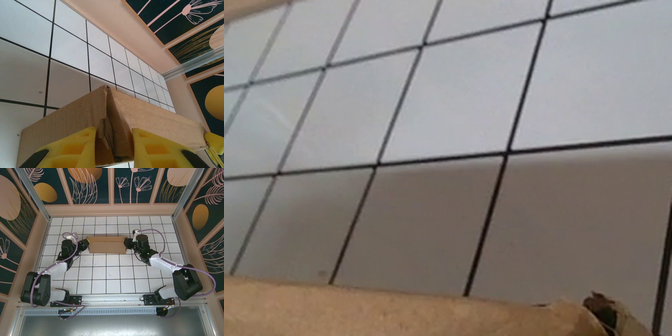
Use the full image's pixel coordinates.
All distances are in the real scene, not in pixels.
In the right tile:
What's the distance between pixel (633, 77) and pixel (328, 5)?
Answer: 33.3 centimeters
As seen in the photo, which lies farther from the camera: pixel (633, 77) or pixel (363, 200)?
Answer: pixel (363, 200)
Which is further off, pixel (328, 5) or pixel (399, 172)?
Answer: pixel (328, 5)
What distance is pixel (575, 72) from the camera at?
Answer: 36.3 centimeters
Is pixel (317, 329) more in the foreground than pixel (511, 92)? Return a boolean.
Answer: true
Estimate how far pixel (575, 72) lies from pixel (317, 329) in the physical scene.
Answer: 27.1 centimeters
